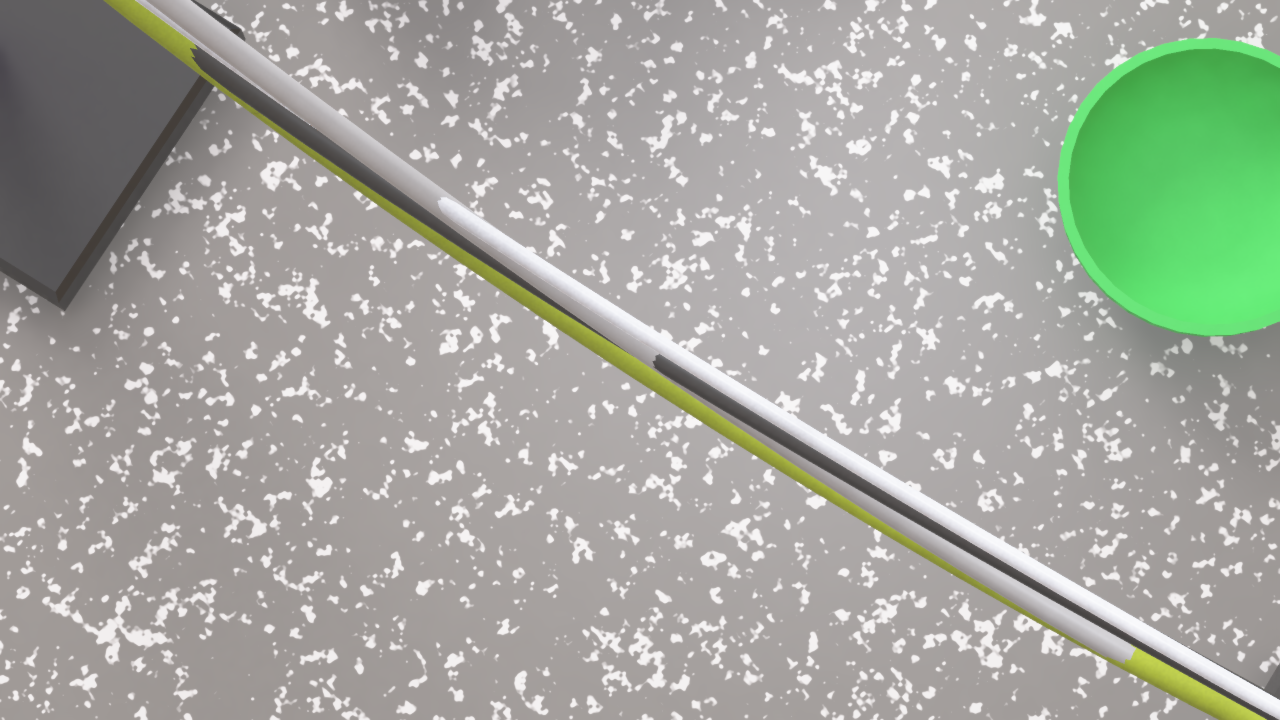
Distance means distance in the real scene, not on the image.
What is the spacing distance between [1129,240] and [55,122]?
29.7cm

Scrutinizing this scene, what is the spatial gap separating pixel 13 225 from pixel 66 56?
5.0 centimetres

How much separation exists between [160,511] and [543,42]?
16.9cm

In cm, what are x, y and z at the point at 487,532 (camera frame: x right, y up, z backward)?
(-4.2, -4.7, -102.7)

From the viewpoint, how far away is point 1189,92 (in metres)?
1.039

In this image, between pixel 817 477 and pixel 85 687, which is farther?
pixel 85 687

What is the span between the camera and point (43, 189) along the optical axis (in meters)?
1.031

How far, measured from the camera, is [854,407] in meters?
1.033

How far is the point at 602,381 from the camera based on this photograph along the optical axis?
1.035 meters

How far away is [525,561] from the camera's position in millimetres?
1026

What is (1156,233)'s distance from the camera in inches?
40.85

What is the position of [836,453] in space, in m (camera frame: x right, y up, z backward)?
(0.043, -0.021, -0.825)

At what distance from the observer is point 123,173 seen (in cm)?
103.1

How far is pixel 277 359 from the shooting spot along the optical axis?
103.7 centimetres

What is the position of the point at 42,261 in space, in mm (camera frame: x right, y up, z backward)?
(-163, 27, -1027)

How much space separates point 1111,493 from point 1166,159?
0.310 ft

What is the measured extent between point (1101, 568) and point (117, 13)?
0.311 metres

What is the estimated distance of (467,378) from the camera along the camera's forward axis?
1035mm

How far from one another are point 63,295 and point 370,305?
0.084 meters

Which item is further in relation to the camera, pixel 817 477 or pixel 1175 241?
pixel 1175 241
